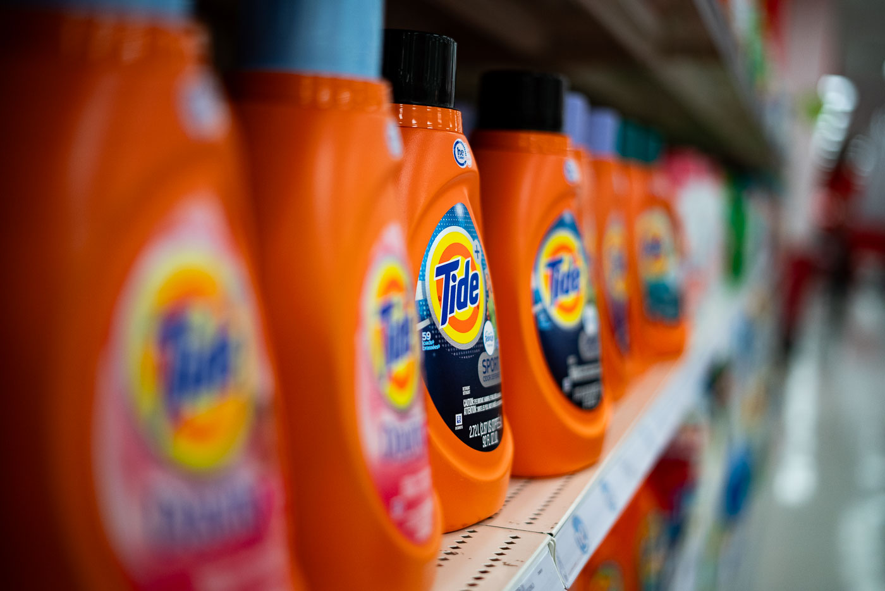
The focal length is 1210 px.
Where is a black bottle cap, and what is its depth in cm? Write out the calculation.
Pixel: (521, 100)
Opposite edges: (480, 99), (562, 102)
Size in pixels = √((562 − 480)² + (102 − 99)²) = 82 px
True size ≈ 5.6 cm
Depth = focal length × true size ÷ size in pixels = 1210 × 5.6 ÷ 82 = 82.6 cm
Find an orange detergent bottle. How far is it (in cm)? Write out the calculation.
Pixel: (449, 281)
Opposite edges: (418, 33), (478, 518)
Size in pixels = √((478 − 418)² + (518 − 33)²) = 489 px
True size ≈ 28.4 cm
Depth = focal length × true size ÷ size in pixels = 1210 × 28.4 ÷ 489 = 70.3 cm
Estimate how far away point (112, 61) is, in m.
0.472
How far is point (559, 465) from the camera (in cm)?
84.8
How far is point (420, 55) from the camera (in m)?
0.690
